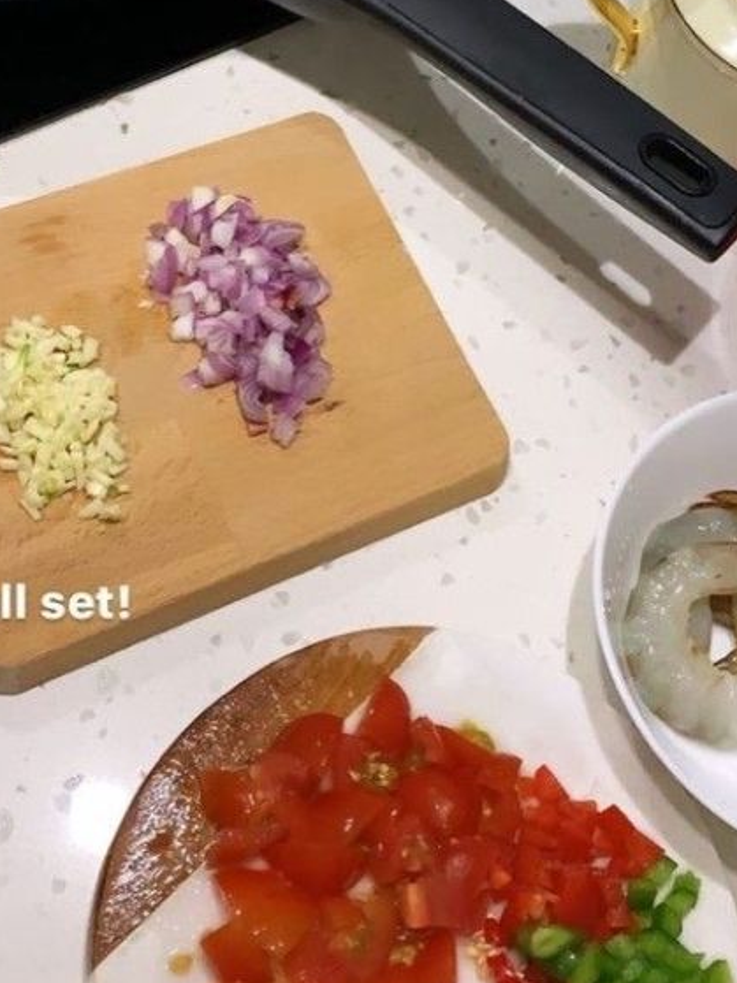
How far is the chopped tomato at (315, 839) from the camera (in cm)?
56.0
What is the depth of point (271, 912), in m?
0.549
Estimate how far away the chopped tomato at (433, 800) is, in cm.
57.8
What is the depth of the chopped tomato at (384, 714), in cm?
58.9
